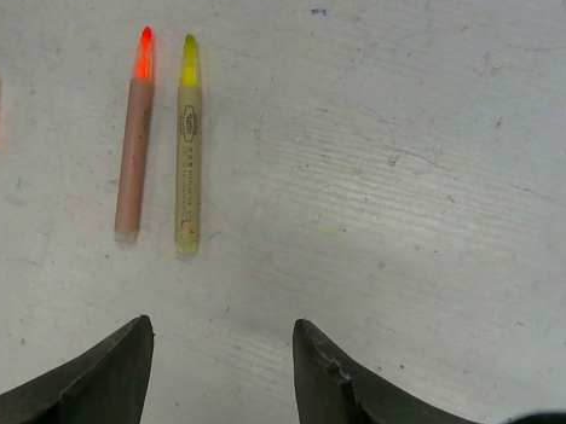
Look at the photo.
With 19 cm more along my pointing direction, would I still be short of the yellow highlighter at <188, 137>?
No.
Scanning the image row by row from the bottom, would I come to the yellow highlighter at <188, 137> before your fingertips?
No.
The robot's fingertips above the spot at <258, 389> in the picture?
Yes.
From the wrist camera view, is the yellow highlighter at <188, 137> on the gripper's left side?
Yes.
